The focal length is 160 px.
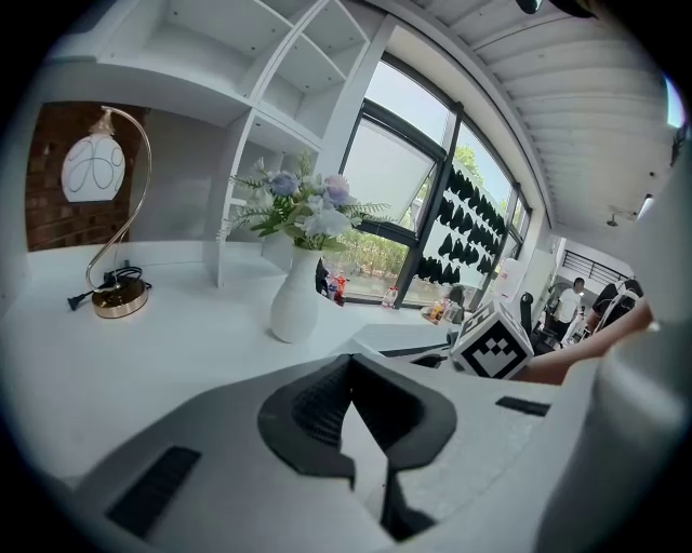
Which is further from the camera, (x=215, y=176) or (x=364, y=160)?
(x=364, y=160)

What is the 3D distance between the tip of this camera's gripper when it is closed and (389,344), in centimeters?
140.6

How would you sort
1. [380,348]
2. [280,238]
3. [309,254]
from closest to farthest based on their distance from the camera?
1. [309,254]
2. [280,238]
3. [380,348]

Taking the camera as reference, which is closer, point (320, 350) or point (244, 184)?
point (244, 184)

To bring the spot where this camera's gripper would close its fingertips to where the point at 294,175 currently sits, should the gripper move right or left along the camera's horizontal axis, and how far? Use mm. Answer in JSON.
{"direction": "left", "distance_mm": 82}

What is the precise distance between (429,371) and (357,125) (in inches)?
55.98

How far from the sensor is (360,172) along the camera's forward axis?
1.12 metres

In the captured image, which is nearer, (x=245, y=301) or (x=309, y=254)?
(x=309, y=254)

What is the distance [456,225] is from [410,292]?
916 mm

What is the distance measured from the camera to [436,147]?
3.692 ft

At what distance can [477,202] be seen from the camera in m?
1.57

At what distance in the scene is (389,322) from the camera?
4.238ft

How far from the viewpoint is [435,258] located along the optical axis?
1628 millimetres

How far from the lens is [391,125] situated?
0.97 metres

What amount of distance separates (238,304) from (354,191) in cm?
111.2

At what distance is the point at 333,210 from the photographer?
22.2cm

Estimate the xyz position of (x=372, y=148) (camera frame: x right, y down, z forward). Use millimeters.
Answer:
(193, -992, 1078)

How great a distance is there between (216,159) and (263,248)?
0.43 meters

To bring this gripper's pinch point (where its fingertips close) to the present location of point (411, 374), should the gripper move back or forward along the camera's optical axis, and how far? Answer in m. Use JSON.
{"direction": "back", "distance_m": 0.040}

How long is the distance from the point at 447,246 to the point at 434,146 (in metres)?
1.03

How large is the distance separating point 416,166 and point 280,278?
1.47 meters

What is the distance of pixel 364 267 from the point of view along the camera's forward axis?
148.6 centimetres

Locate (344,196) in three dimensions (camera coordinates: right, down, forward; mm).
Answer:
(-5, -126, 244)

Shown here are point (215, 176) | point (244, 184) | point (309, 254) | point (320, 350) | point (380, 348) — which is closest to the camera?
point (244, 184)

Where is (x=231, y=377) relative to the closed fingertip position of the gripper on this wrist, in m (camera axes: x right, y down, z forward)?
(-0.194, 0.111, 0.096)

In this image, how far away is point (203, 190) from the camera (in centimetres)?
44.5

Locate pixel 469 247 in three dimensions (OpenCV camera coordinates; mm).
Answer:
(1550, -353, 1781)
